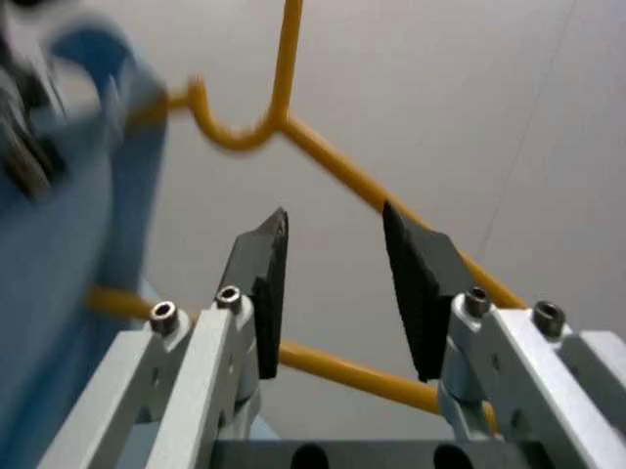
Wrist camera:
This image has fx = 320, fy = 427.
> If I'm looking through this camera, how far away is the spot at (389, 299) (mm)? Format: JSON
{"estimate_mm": 686}
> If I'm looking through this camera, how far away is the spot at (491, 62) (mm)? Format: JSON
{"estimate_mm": 779}
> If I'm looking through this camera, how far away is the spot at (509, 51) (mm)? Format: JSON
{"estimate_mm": 774}
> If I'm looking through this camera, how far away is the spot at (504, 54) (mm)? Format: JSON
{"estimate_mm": 775}
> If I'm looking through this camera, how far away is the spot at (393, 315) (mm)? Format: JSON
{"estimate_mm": 673}
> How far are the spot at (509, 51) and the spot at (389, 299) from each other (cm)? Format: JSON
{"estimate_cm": 55.6}
